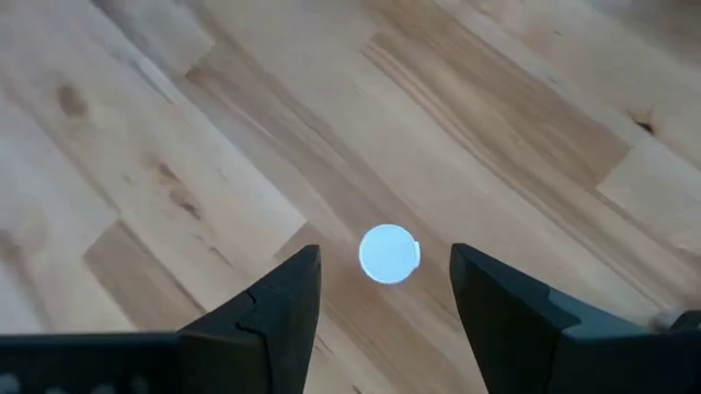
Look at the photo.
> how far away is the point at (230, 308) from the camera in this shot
I'd estimate 67 millimeters.
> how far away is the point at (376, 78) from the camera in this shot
I'd estimate 241 millimeters.
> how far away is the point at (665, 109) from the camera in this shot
I'd estimate 213 millimeters.
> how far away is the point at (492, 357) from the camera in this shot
I'd estimate 81 millimeters.
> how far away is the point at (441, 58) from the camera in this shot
I'd estimate 237 millimeters.
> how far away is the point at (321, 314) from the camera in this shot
I'd estimate 221 millimeters.
